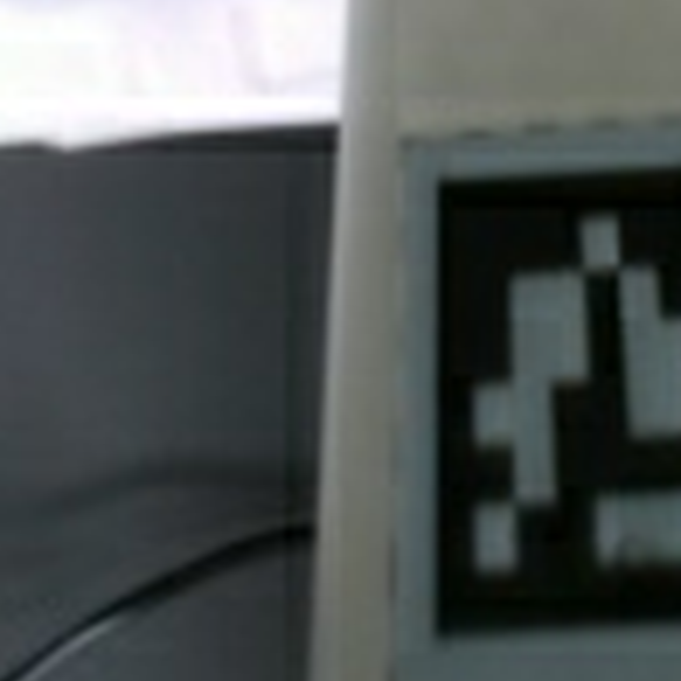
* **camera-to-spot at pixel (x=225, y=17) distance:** 179 mm
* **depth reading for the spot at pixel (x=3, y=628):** 343 mm
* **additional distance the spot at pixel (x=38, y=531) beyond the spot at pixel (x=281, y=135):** 80 mm
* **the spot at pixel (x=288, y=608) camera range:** 327 mm
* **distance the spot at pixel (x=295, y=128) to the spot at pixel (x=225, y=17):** 58 mm
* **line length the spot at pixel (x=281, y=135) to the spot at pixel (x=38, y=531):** 118 mm
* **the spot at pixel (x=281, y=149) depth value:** 239 mm
